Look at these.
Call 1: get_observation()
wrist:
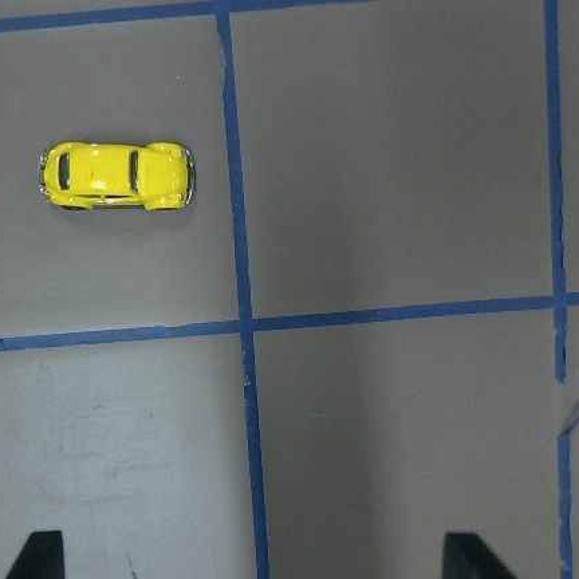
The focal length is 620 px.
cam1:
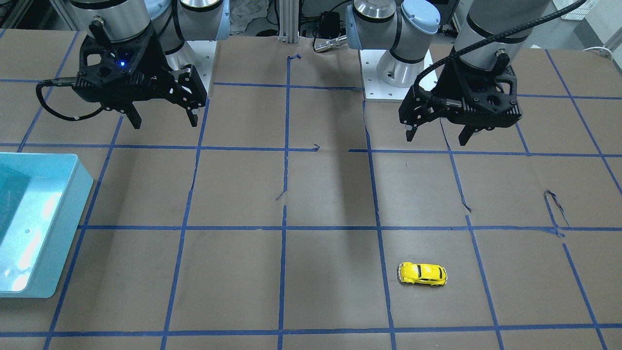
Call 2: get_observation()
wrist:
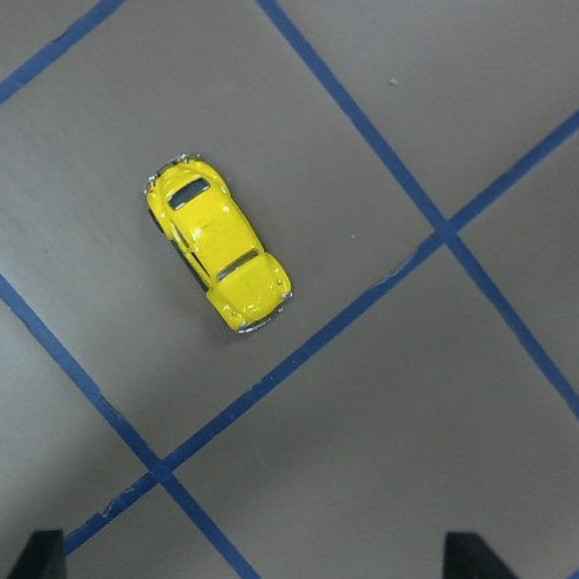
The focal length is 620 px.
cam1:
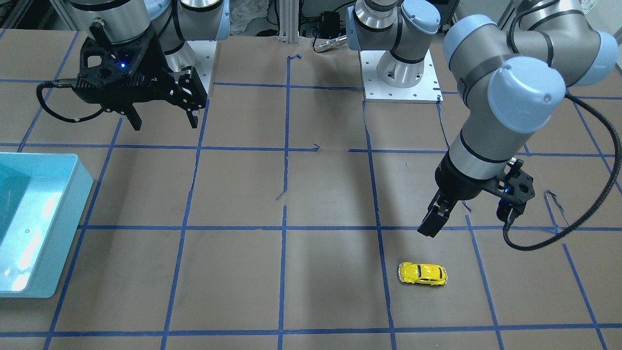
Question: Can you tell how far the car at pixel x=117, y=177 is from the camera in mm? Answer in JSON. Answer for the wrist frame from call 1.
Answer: {"value_mm": 446}

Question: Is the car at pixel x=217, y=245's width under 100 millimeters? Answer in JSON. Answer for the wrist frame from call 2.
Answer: {"value": true}

